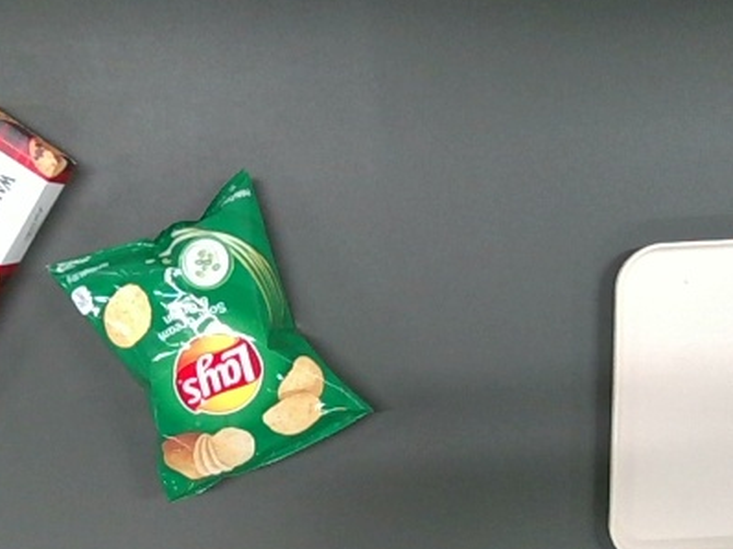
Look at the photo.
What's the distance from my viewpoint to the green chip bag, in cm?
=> approx. 49.9 centimetres
